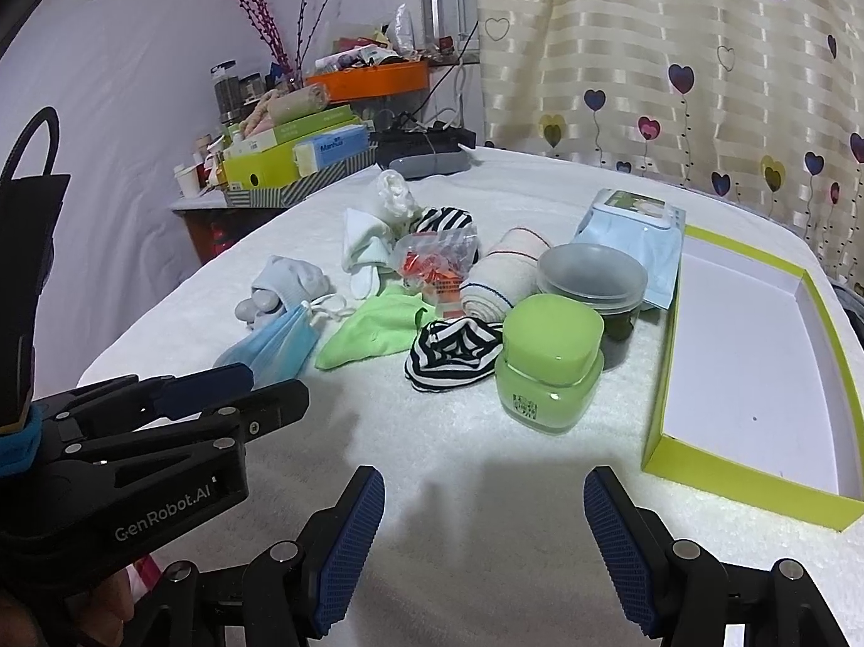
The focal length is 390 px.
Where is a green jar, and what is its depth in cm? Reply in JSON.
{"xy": [551, 364], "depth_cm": 17.6}
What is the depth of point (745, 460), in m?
0.19
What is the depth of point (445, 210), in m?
0.32
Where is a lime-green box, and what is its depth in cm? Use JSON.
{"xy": [757, 418], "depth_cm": 20.5}
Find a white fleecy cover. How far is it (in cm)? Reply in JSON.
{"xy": [484, 644], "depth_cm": 13.5}
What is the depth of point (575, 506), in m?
0.18
